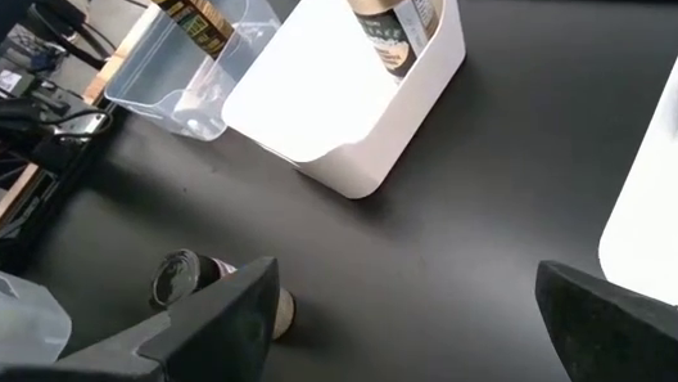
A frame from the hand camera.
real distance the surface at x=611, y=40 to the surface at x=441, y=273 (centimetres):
22.3
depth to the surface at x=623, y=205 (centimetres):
21.2
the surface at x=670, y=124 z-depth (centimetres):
23.5
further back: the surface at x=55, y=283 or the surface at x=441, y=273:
surface at x=55, y=283
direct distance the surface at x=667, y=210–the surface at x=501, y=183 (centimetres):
10.5
